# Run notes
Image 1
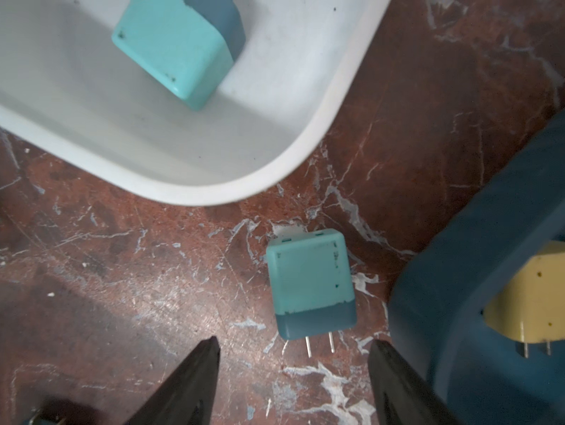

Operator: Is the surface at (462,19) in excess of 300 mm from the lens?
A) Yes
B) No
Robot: B) No
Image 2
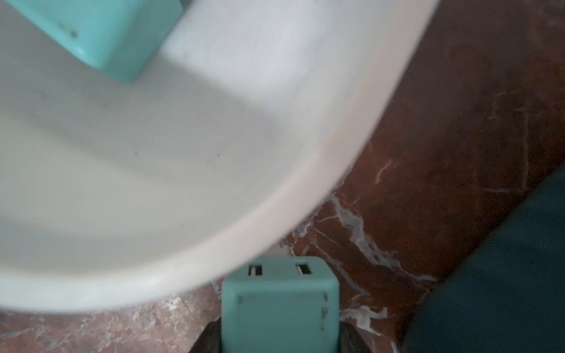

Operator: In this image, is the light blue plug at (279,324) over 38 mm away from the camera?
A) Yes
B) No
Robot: A) Yes
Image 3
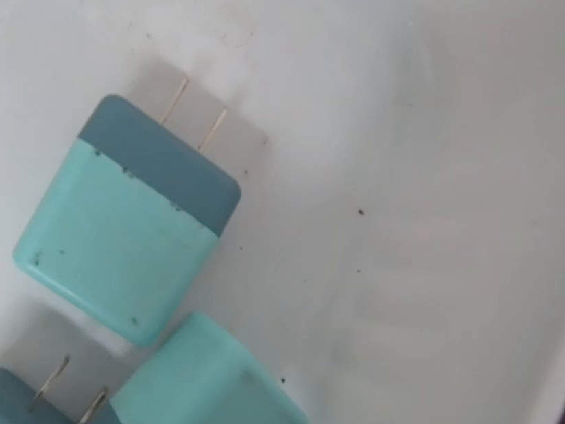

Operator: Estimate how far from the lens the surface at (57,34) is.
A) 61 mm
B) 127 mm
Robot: B) 127 mm
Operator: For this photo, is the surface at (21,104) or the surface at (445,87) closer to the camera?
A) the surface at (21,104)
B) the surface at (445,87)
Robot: A) the surface at (21,104)
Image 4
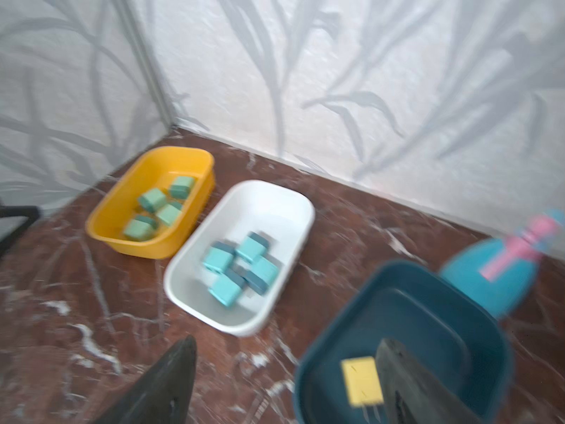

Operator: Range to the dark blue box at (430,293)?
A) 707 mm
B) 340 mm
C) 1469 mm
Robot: B) 340 mm
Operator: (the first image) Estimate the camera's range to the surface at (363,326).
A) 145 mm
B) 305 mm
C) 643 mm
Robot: A) 145 mm
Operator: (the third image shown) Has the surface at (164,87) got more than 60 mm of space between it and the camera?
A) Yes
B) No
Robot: A) Yes
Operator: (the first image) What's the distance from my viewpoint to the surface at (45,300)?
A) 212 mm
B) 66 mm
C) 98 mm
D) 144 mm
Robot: D) 144 mm
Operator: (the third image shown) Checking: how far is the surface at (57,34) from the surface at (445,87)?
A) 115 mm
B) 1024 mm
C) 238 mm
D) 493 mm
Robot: A) 115 mm
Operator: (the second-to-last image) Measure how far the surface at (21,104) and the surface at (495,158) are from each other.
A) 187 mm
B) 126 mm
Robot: B) 126 mm
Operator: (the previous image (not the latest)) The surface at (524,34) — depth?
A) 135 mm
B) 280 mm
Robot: A) 135 mm
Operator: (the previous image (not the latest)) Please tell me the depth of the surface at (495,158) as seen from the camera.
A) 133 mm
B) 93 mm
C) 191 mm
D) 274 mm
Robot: A) 133 mm
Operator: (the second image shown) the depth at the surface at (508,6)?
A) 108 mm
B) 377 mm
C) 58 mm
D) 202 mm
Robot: A) 108 mm
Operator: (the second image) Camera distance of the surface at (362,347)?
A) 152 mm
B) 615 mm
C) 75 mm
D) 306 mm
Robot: C) 75 mm
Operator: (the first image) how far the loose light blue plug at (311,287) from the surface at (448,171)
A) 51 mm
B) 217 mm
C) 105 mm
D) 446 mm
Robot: C) 105 mm
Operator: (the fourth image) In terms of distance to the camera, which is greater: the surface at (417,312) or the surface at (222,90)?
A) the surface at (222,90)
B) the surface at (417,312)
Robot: A) the surface at (222,90)
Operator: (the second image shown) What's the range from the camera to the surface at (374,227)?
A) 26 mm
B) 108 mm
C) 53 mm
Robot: B) 108 mm
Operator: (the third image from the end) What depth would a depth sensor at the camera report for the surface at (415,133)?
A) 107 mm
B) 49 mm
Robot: A) 107 mm
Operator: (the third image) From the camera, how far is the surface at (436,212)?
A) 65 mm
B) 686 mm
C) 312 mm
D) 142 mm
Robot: D) 142 mm
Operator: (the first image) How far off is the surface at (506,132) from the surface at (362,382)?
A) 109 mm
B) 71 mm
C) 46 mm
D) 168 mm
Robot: D) 168 mm
